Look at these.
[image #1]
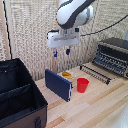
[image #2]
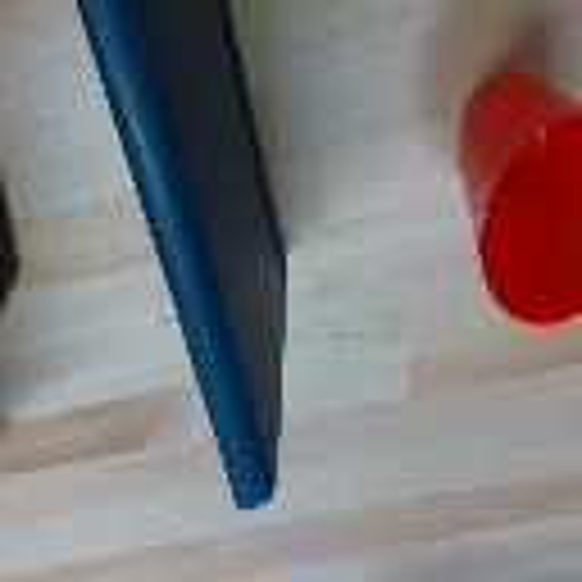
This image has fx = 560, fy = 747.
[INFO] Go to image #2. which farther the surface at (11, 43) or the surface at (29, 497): the surface at (29, 497)
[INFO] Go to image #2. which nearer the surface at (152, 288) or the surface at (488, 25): the surface at (488, 25)
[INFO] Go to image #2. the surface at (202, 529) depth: 17.0 inches
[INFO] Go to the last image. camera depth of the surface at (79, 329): 14.7 inches
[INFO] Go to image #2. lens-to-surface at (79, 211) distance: 13.6 inches
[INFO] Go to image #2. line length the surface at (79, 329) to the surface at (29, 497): 4.7 inches
